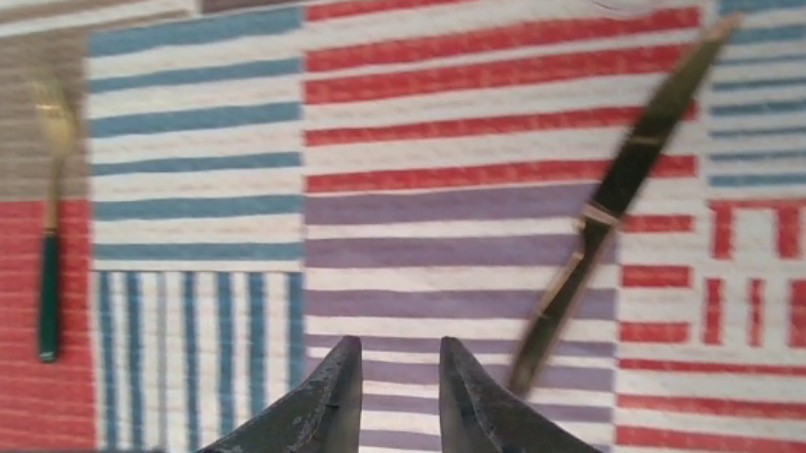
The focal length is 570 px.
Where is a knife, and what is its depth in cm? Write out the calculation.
Position in the image: (601, 216)
Opposite edges: (598, 187), (629, 205)
Apparent size = sqrt((629 - 598)^2 + (205 - 187)^2) = 36 px
True size ≈ 1.7 cm
Distance from the camera = focal length * true size / apparent size = 570 * 1.7 / 36 = 26.9 cm
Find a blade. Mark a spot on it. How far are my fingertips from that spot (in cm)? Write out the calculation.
Where the fingertips would meet: pixel (398, 346), depth ≈ 14.9 cm
Blade: pixel (666, 109), depth ≈ 26.3 cm
Forward = object depth - fingertip depth = 26.3 - 14.9 = 11.4 cm
Right of the fingertips ≈ 12.4 cm
Down from the fingertips ≈ -9.8 cm
Total distance = sqrt(forward^2 + right^2 + down^2) = sqrt(11.4^2 + 12.4^2 + (-9.8)^2) = 19.5 cm
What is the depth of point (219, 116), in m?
0.33
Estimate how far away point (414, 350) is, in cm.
30.5
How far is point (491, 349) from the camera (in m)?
0.29
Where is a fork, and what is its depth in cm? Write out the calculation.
Position in the image: (58, 122)
Opposite edges: (52, 75), (59, 353)
Apparent size = sqrt((59 - 52)^2 + (353 - 75)^2) = 278 px
True size ≈ 18.1 cm
Distance from the camera = focal length * true size / apparent size = 570 * 18.1 / 278 = 37.1 cm
